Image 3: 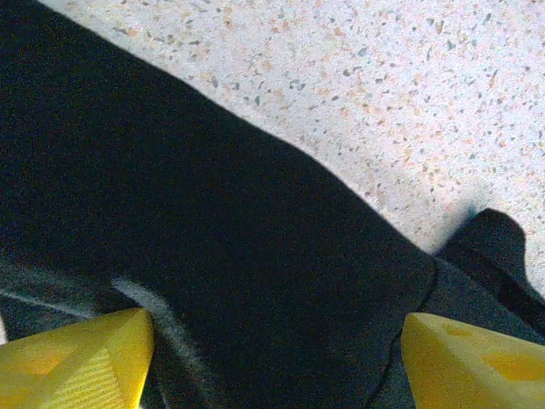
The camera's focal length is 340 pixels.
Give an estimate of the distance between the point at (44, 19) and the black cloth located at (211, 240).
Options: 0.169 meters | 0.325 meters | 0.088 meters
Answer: 0.088 meters
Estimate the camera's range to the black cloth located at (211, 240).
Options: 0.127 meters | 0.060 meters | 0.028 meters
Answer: 0.127 meters
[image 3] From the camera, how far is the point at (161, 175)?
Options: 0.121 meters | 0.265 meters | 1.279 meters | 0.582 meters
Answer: 0.121 meters
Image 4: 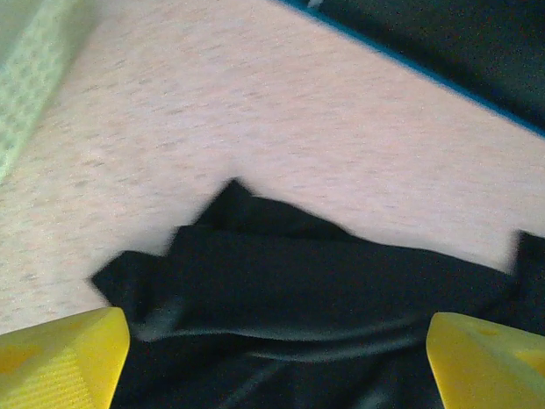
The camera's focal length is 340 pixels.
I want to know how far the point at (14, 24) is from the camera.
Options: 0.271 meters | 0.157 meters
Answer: 0.271 meters
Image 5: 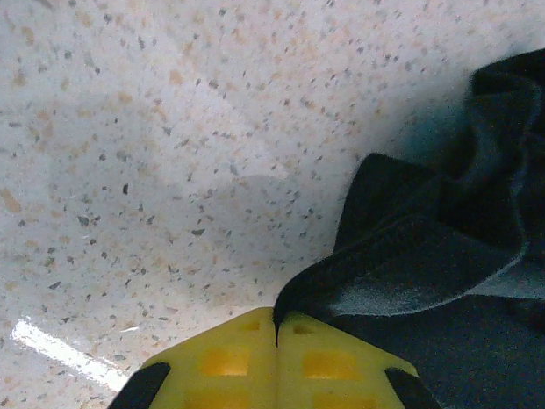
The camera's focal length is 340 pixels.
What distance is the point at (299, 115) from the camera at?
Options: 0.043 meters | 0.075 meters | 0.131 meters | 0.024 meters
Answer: 0.131 meters
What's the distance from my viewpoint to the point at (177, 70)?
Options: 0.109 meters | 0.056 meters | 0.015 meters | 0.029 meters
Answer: 0.109 meters
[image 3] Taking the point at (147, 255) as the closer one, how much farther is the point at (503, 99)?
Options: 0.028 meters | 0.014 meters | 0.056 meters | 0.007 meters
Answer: 0.056 meters
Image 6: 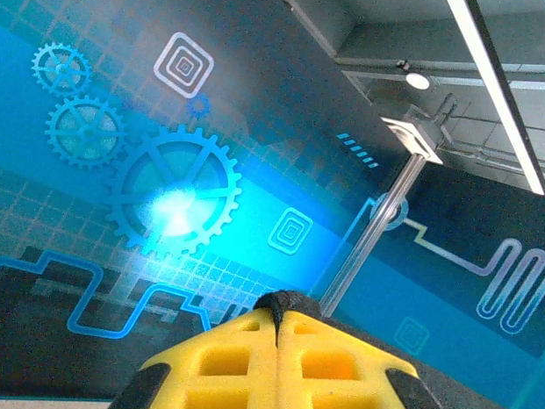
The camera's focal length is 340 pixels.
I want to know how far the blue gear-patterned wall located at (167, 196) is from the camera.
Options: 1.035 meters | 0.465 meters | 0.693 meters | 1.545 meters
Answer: 0.693 meters
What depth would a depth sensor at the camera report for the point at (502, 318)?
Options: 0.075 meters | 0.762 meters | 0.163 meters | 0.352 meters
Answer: 0.762 meters
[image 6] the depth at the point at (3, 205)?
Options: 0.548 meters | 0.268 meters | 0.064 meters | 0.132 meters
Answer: 0.548 meters
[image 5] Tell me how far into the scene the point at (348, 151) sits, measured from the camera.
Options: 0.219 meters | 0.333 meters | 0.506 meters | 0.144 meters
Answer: 0.144 meters
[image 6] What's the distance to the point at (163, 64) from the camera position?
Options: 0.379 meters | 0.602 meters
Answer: 0.602 meters
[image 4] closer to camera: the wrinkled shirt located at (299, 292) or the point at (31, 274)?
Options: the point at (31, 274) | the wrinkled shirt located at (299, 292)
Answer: the point at (31, 274)
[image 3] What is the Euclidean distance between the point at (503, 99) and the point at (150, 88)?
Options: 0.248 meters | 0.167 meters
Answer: 0.167 meters
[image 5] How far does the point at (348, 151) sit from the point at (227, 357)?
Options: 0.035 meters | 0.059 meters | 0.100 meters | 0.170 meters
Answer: 0.100 meters
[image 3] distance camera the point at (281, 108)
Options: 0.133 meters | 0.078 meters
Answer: 0.133 meters
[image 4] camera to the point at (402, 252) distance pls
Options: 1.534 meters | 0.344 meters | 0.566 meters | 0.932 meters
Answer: 0.344 meters
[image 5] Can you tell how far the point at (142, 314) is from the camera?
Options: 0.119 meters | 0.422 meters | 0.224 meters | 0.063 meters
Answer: 0.119 meters
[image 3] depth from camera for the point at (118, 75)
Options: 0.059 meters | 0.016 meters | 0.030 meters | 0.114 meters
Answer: 0.114 meters
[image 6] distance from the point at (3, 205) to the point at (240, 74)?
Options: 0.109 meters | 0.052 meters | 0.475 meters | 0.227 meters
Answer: 0.475 meters
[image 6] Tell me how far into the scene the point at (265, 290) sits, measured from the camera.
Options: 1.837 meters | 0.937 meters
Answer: 0.937 meters
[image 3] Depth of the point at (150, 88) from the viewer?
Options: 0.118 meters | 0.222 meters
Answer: 0.118 meters
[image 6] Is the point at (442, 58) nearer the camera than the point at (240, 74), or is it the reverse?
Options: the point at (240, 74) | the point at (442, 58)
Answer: the point at (240, 74)
